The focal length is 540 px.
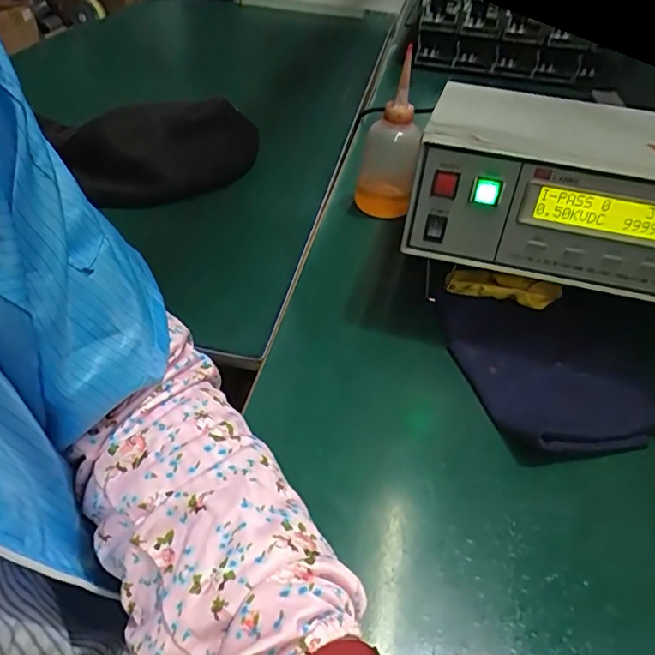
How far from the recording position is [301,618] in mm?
207

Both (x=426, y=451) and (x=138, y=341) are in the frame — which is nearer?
(x=138, y=341)

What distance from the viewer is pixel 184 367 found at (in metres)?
0.316

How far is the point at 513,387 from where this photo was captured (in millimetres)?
415

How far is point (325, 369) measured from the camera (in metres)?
0.437

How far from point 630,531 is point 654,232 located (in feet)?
0.661

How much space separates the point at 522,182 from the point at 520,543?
0.242 m

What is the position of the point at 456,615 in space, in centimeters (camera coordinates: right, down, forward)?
(6.9, 15.5, 29.1)

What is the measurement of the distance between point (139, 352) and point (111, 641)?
20.6 centimetres

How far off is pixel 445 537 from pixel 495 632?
55 mm

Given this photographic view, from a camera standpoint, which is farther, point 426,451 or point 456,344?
point 456,344

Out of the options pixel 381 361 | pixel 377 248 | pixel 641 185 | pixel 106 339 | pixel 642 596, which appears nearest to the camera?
pixel 106 339

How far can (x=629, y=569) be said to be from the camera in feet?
1.030

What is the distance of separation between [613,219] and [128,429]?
0.348 meters

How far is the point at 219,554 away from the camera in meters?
0.235

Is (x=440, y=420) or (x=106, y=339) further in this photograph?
(x=440, y=420)

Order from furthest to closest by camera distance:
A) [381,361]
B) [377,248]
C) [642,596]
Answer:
[377,248]
[381,361]
[642,596]

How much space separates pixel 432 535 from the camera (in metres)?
0.324

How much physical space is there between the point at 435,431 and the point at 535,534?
0.309ft

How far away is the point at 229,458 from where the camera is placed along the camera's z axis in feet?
0.890

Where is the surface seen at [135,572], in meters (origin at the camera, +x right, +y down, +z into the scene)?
(-0.092, 0.117, 0.259)

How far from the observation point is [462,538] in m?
0.323

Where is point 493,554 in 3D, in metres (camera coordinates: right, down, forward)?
(0.097, 0.133, 0.318)
